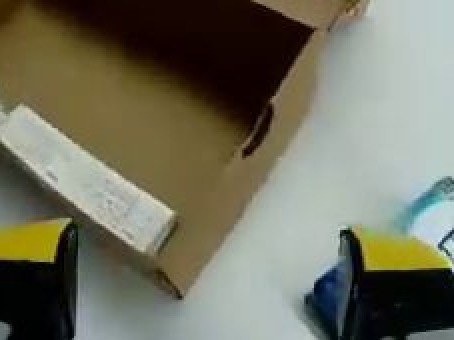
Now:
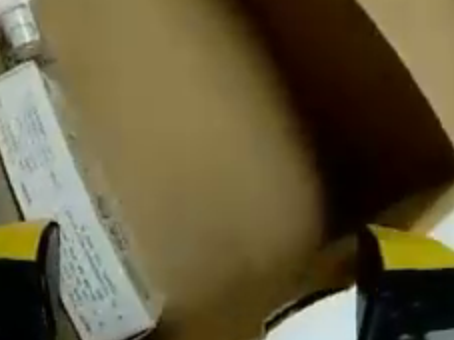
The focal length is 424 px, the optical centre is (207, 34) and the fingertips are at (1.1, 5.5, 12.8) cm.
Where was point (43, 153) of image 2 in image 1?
[53, 147]
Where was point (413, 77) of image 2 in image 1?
[266, 6]
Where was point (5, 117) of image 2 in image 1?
[16, 139]
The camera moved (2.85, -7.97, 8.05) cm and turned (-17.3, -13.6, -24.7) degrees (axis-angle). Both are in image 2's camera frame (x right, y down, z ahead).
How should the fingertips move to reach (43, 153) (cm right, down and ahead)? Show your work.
Same point in image 1: (53, 147)
Lens distortion: noticeable, but triangulation still works here
Corrected for the turn = (53, 147) rotated by (17.3, 13.6, 24.7) degrees = (155, -31)
Shift in y = -31 - 153 = -184 px
Pixels from centre = -31 - 34 = -65 px
Depth = (focal length * move down - pixels from centre * move ahead) / shift = (424 * (-7.97) - (-65) * 8.05) / (-184) = (-3379.28 - (-523.25)) / (-184) = -2856.03 / (-184) = 15.5 cm
Right of the camera: about -6.5 cm
Down from the camera: about 4.7 cm
Offset = (right, down, depth) - fingertips = (-6.5, 4.7, 15.5) - (1.1, 5.5, 12.8) = (-7.6, -0.8, 2.7) cm
If I closed now, would that point be between the fingertips? no
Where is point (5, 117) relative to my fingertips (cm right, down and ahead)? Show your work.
Same point in image 1: (16, 139)
Lens distortion: noticeable, but triangulation still works here
Corrected for the turn = (16, 139) rotated by (17.3, 13.6, 24.7) degrees = (128, -52)
Shift in y = -52 - 117 = -169 px
Pixels from centre = -52 - 34 = -86 px
Depth = (focal length * move down - pixels from centre * move ahead) / shift = (424 * (-7.97) - (-86) * 8.05) / (-169) = (-3379.28 - (-692.3)) / (-169) = -2686.98 / (-169) = 15.9 cm
Right of the camera: about -8.4 cm
Down from the camera: about 3.4 cm
Offset = (right, down, depth) - fingertips = (-8.4, 3.4, 15.9) - (1.1, 5.5, 12.8) = (-9.5, -2.1, 3.1) cm
If I closed now, would that point be between the fingertips? no
